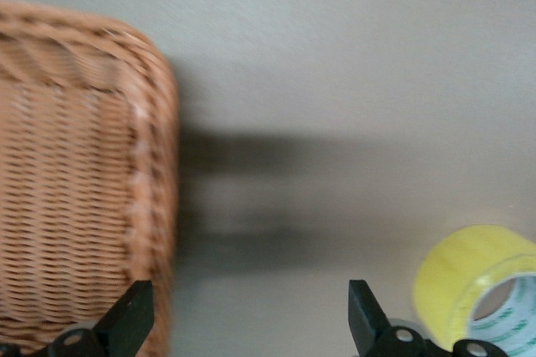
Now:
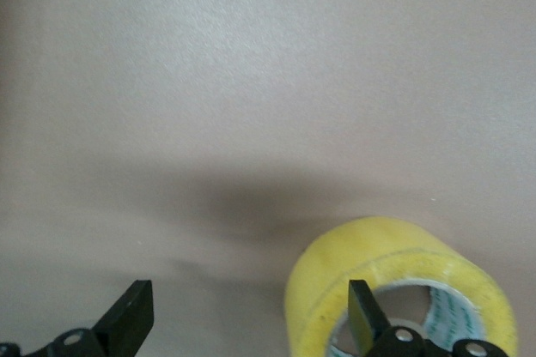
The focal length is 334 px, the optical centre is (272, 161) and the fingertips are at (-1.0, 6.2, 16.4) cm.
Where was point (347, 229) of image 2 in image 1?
[457, 241]
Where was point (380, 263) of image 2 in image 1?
[498, 268]
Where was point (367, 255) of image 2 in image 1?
[487, 263]
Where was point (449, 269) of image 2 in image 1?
out of view
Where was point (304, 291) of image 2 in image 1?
[440, 291]
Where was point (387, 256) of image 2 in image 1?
[502, 262]
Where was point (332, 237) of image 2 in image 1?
[447, 248]
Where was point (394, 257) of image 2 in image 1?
[506, 262]
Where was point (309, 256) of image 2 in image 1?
[431, 263]
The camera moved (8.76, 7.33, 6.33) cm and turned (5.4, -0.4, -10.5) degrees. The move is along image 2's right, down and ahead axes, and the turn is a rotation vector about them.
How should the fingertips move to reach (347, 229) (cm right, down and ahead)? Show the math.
In image 1: (457, 241)
Lens distortion: small
With the camera's turn undone = (457, 241) rotated by (-5.4, 0.4, 10.5) degrees = (445, 310)
Shift in x = 445 - 347 = 98 px
Pixels from centre = 445 - 272 = 173 px
Depth = (focal length × move right - pixels from centre × move ahead) / shift = (334 × 8.76 - 173 × 6.33) / 98 = (2925.84 - 1095.09) / 98 = 1830.75 / 98 = 18.7 cm
Right of the camera = (x - centre x) × depth / focal length = (347 - 272) × 18.7 / 334 = 4.2 cm
Down from the camera = (y - centre y) × depth / focal length = (229 - 161) × 18.7 / 334 = 3.8 cm
From the fingertips = (right, down, depth) - fingertips = (4.2, 3.8, 18.7) - (-1.0, 6.2, 16.4) = (5.2, -2.4, 2.3) cm
Is that point where the fingertips would close? no
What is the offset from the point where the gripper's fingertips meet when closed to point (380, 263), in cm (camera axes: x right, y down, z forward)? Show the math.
In image 1: (498, 268)
Lens distortion: small
With the camera's turn undone = (498, 268) rotated by (-5.4, 0.4, 10.5) degrees = (484, 347)
Shift in x = 484 - 380 = 104 px
Pixels from centre = 484 - 272 = 212 px
Depth = (focal length × move right - pixels from centre × move ahead) / shift = (334 × 8.76 - 212 × 6.33) / 104 = (2925.84 - 1341.96) / 104 = 1583.88 / 104 = 15.2 cm
Right of the camera = (x - centre x) × depth / focal length = (380 - 272) × 15.2 / 334 = 4.9 cm
Down from the camera = (y - centre y) × depth / focal length = (263 - 161) × 15.2 / 334 = 4.6 cm
From the fingertips = (right, down, depth) - fingertips = (4.9, 4.6, 15.2) - (-1.0, 6.2, 16.4) = (5.9, -1.6, -1.2) cm
Is that point where the fingertips would close? no
